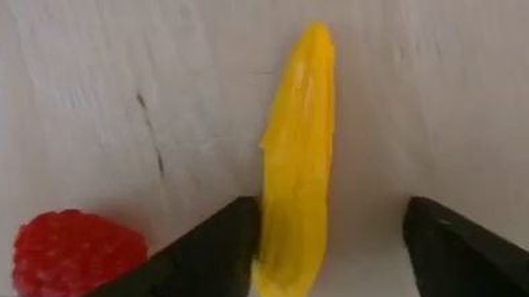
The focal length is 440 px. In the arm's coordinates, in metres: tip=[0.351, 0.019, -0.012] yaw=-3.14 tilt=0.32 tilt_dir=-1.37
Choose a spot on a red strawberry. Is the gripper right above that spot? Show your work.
Red strawberry: at (77, 250)
Where the gripper would land: (334, 216)
Offset right in the image: about -0.053 m
Offset up in the image: about -0.003 m
Image right, in the arm's axes = (cos(yaw), sin(yaw)) = (cos(-3.14), sin(-3.14)) = (-1.000, -0.002)
Image up, in the arm's axes = (-sin(yaw), cos(yaw)) = (0.002, -1.000)
Move = offset right * image right + offset up * image up = -0.053 * (-1.000, -0.002) + (-0.003) * (0.002, -1.000) = (0.053, 0.003) m
Target = tip + move = (0.351, 0.019) + (0.053, 0.003) = (0.404, 0.022) m
Distance to move = sqrt(0.053^2 + 0.003^2) = 0.053 m
Lined up (within 0.02 m)? 0.053 >= 0.02, so no
